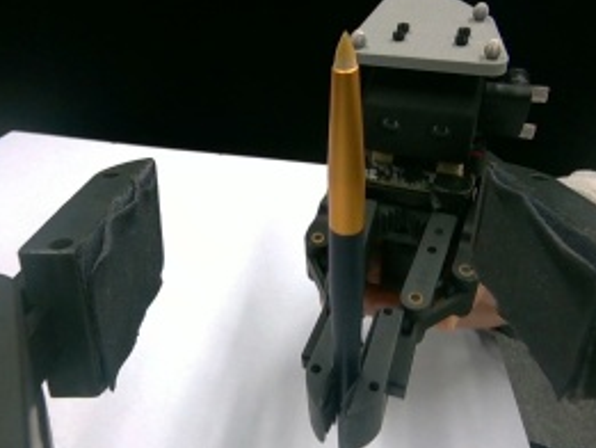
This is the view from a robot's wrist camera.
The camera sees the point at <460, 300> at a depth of 17cm.
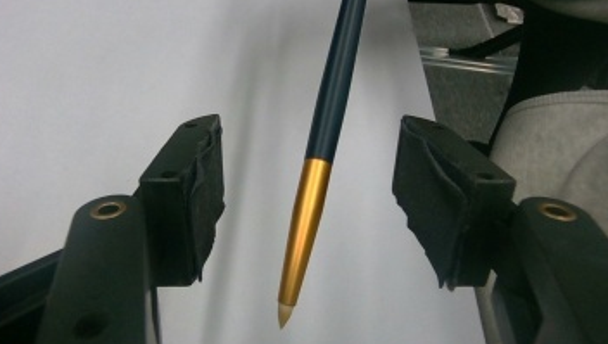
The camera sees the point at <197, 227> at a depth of 8cm.
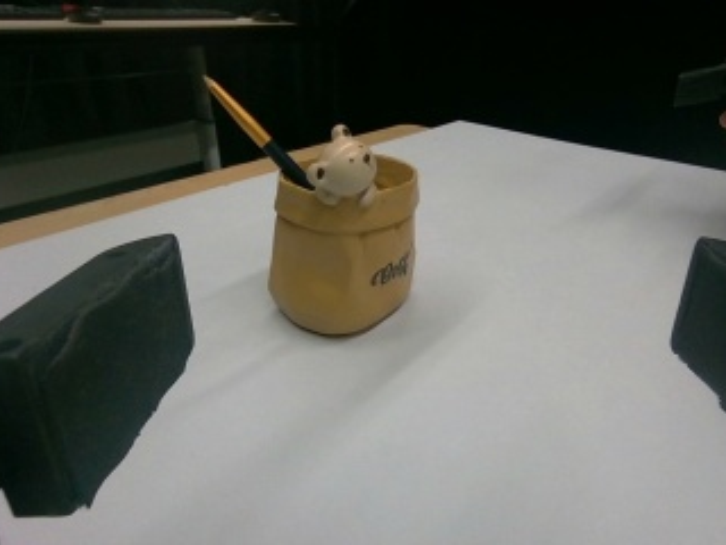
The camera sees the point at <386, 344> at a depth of 26cm.
